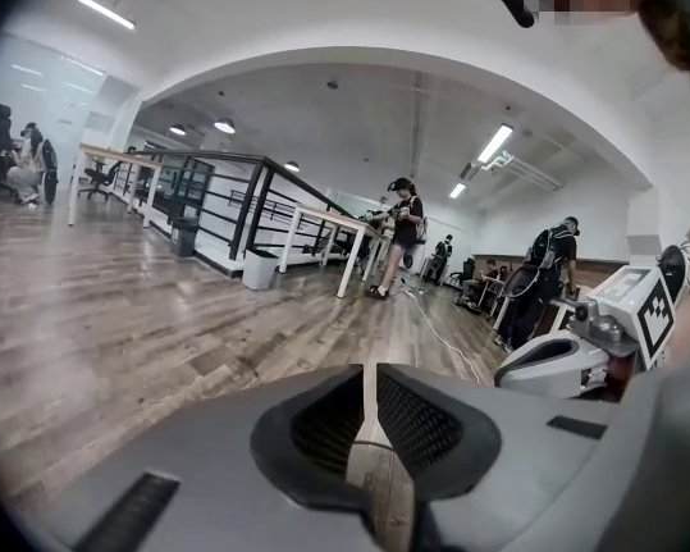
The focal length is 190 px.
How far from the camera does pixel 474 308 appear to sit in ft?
10.627

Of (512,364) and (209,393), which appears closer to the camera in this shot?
(512,364)

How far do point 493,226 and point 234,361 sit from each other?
21.281ft

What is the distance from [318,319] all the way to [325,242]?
2.392 m

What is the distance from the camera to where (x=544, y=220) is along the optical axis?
96.32 inches

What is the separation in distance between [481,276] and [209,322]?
476.8 cm

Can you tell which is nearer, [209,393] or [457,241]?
[209,393]

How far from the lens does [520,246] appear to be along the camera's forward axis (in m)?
3.131

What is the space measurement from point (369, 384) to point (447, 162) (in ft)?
17.817

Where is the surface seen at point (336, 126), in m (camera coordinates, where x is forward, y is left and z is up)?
(4.060, 0.314, 3.730)

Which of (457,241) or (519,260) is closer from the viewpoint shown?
(519,260)

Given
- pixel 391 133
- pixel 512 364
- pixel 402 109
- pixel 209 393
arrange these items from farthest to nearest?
pixel 391 133 > pixel 402 109 > pixel 209 393 > pixel 512 364

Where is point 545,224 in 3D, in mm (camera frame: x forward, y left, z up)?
(2399, -3724, 925)

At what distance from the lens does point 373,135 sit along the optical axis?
404.7 centimetres

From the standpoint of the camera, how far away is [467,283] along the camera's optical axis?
4.159 meters

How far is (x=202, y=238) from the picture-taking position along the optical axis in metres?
1.856

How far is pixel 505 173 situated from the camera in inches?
131.39

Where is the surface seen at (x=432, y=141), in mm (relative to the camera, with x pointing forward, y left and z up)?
(3576, -1950, 3125)

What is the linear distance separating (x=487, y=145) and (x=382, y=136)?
2542 mm

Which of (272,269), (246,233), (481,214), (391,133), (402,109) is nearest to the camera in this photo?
(272,269)

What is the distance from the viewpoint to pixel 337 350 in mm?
1050

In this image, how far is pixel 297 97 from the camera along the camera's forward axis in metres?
3.253

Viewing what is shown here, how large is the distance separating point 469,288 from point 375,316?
140.18 inches
